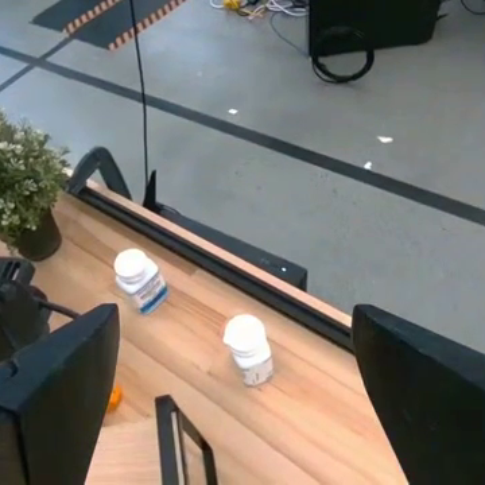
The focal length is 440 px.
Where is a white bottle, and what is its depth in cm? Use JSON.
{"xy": [140, 282], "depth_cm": 51.9}
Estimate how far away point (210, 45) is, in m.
2.574
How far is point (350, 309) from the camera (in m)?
1.422
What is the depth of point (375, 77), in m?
2.084
